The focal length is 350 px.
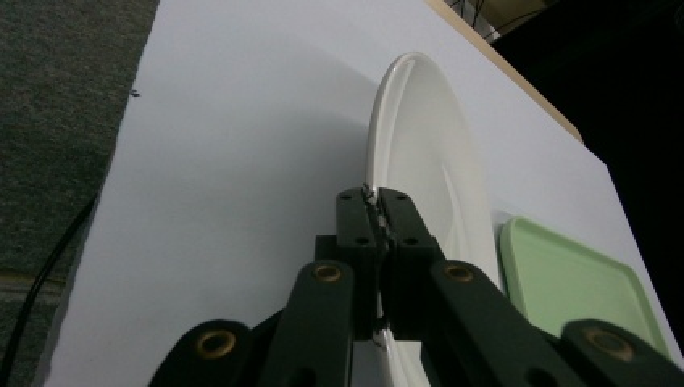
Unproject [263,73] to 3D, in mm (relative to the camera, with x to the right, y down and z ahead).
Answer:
(-42, -64, 186)

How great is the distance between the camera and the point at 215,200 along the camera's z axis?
143 millimetres

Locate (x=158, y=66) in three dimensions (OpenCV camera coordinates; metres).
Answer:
(-0.077, -0.054, 0.147)

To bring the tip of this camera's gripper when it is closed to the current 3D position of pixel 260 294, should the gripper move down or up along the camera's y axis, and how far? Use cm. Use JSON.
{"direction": "down", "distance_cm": 3.4}

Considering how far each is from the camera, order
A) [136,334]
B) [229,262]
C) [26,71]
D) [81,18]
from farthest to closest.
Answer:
[81,18]
[26,71]
[229,262]
[136,334]

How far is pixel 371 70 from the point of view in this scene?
263 millimetres

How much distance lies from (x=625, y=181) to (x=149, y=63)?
1286 mm

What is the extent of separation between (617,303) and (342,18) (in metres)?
0.52

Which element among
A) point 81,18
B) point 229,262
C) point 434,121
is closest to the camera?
point 229,262

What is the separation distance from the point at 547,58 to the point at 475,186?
1.12 m

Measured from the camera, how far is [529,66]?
45.86 inches

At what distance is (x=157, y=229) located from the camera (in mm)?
125

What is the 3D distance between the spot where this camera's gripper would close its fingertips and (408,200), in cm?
1.3

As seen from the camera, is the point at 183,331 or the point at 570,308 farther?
the point at 570,308

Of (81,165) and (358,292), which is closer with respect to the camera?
(358,292)

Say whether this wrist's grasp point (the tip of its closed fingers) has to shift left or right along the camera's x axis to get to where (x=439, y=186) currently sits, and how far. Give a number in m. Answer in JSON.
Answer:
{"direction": "right", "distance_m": 0.058}

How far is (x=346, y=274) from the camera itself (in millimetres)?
72

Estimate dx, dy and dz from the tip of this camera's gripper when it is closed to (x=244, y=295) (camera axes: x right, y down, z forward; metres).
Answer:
(-0.048, 0.033, 0.025)

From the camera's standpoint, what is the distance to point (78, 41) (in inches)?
23.89

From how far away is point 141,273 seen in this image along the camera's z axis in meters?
0.12

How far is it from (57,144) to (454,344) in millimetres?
671

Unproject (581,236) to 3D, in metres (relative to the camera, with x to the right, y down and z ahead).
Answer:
(0.334, 0.059, 0.485)

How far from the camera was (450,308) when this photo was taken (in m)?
0.06

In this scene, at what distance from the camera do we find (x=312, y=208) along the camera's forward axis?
177mm

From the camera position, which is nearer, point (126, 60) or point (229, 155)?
point (229, 155)

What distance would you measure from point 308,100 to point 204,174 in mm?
84

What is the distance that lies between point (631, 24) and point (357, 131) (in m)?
1.17
